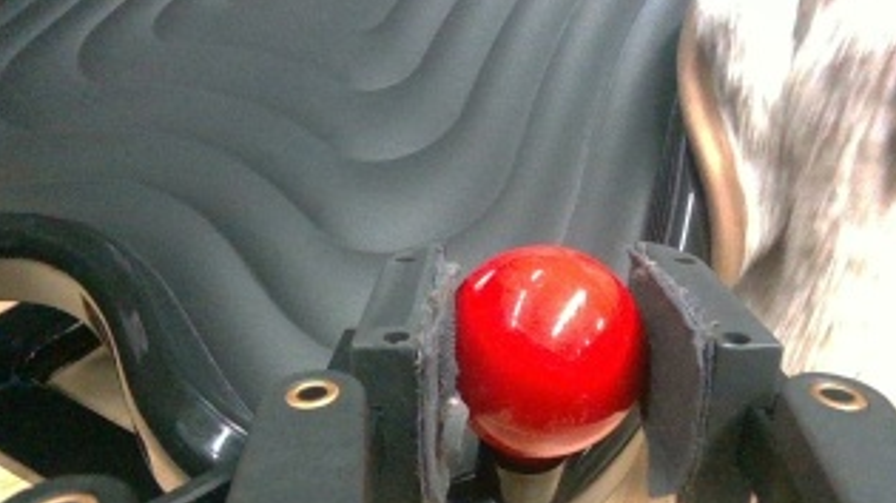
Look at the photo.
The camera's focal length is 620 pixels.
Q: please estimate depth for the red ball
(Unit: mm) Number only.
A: 90
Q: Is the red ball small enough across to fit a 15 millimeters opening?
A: No.
